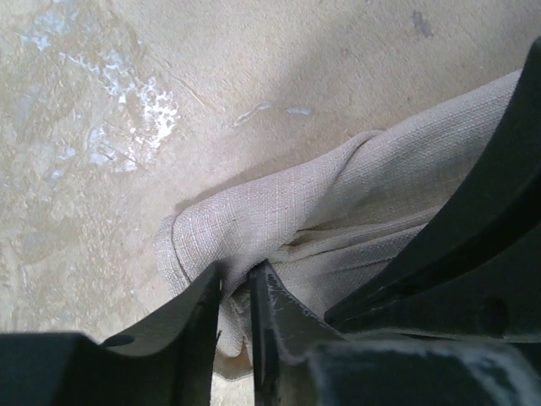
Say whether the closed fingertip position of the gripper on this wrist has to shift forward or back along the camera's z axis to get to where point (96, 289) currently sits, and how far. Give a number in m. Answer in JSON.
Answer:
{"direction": "forward", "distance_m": 0.027}

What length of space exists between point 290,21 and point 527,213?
4.13 inches

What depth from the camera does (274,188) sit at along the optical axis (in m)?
0.14

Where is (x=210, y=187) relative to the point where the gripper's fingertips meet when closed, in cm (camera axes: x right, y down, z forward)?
(-1.4, -3.3, 0.9)

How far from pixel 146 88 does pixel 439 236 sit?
12.3 cm

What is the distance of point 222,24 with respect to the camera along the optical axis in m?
0.14

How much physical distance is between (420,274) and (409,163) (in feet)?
0.16

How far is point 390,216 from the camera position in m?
0.15

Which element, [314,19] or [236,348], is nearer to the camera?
[314,19]

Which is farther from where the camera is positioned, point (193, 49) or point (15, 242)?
point (15, 242)

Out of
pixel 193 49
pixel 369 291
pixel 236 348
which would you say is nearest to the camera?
pixel 369 291

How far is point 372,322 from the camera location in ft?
0.39

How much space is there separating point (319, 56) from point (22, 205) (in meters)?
0.15

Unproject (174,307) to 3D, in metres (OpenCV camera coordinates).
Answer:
(-0.025, 0.028, 0.095)

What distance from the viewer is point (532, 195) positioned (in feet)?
0.24

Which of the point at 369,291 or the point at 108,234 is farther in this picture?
the point at 108,234

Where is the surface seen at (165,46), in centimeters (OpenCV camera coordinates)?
(-4.2, -6.3, 14.4)

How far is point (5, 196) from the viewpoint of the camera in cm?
16.8

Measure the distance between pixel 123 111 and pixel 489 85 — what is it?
0.14 meters

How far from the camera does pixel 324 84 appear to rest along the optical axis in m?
0.14

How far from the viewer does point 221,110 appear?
0.487 feet

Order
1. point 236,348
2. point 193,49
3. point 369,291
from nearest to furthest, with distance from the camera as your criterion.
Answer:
point 369,291 < point 193,49 < point 236,348

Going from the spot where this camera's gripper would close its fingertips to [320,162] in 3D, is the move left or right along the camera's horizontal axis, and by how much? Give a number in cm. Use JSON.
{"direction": "right", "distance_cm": 3.1}

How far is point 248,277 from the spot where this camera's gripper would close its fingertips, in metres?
0.005

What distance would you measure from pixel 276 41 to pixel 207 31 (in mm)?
28

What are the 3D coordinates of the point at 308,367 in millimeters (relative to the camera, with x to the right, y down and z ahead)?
(4, 17, 38)

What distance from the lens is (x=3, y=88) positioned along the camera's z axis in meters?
0.15
